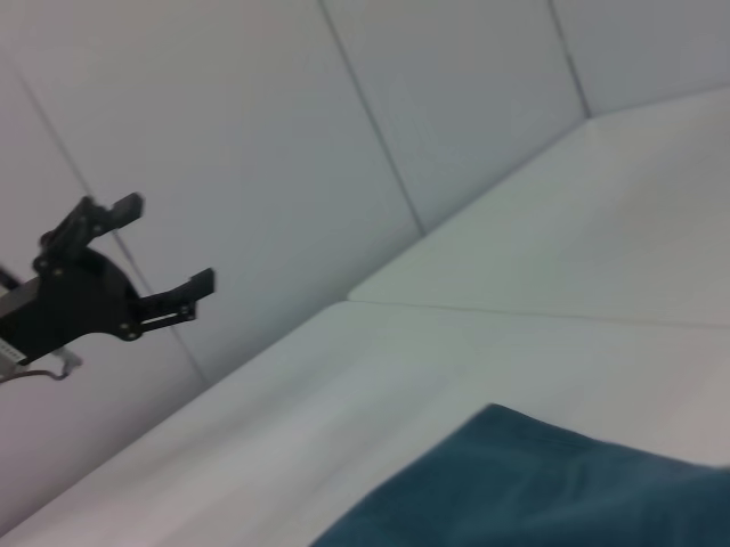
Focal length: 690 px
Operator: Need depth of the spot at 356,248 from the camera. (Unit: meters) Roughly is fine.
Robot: 1.07
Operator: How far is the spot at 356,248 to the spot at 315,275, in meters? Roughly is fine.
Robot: 0.08
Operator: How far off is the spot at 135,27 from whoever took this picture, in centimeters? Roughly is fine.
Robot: 90
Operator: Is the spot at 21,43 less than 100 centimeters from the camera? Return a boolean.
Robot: True
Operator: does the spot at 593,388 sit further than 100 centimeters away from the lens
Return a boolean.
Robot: False
